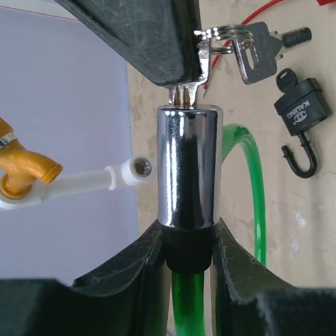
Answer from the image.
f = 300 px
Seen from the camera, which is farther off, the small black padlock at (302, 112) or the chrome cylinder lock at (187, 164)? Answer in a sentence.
I think the small black padlock.
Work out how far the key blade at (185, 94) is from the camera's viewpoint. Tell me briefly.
9.8 centimeters, roughly.
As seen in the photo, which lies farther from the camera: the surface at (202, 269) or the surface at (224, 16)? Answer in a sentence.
The surface at (224, 16), it's more distant.
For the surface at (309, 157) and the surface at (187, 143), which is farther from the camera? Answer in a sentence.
The more distant is the surface at (309, 157).
